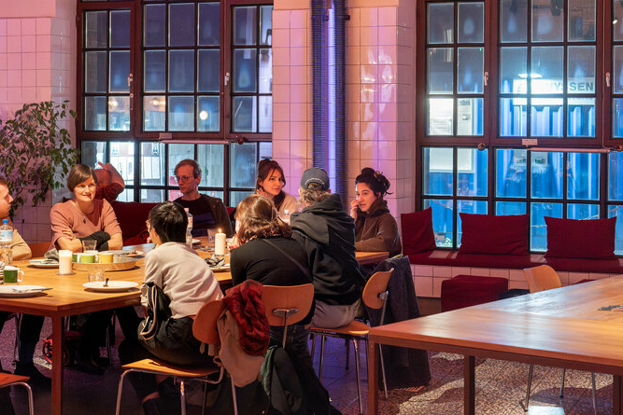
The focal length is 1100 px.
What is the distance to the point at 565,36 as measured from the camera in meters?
8.41

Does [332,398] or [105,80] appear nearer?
[332,398]

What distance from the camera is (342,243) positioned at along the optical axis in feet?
18.8

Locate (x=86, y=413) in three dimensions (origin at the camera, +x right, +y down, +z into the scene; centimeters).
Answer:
(-116, 106, 573)

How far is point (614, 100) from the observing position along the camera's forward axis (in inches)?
327

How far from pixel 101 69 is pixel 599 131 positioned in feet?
14.4

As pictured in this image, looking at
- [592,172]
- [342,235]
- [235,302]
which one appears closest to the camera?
[235,302]

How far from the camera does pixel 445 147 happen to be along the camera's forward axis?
8802 millimetres

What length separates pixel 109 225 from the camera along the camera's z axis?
6878 mm

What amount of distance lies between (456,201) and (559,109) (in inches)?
43.5

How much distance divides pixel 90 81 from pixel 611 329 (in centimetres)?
668

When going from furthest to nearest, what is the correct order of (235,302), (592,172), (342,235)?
(592,172) → (342,235) → (235,302)

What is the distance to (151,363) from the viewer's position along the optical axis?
4925 mm

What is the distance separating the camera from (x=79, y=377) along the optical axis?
6572mm

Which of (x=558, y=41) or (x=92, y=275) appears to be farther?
(x=558, y=41)

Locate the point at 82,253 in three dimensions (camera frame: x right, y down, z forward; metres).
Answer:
(-1.22, 0.24, 5.88)

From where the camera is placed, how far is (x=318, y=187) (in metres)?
6.35

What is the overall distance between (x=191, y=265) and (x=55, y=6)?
529 cm

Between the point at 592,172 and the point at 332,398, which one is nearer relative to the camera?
the point at 332,398

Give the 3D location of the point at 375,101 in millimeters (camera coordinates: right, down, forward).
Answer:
(491, -822, 8413)

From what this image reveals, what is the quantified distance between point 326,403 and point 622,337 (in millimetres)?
1874

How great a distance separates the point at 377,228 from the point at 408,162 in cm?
179

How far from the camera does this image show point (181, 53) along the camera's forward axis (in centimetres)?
951
